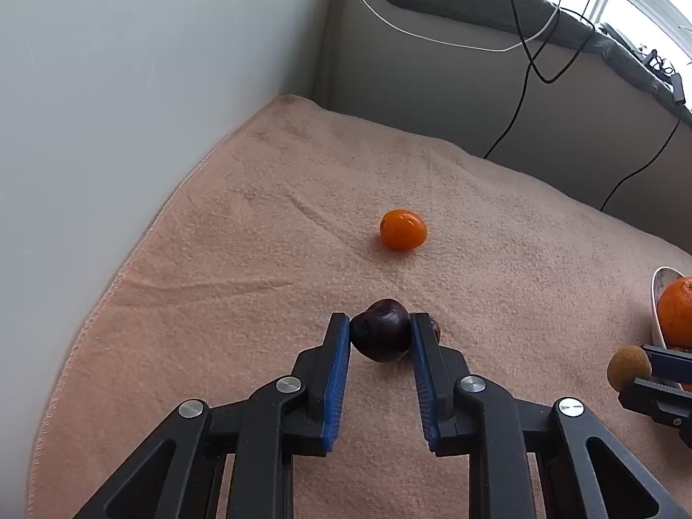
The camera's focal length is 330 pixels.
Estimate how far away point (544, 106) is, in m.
0.380
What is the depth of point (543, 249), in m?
0.238
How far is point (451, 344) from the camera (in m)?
0.161
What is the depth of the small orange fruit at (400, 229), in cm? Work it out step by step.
True size ≈ 2.8 cm
Endpoints: (380, 229), (426, 229)
Size in pixels = 426 − 380 = 46 px
Depth = focal length × true size / size in pixels = 330 × 2.8 / 46 = 20.1 cm
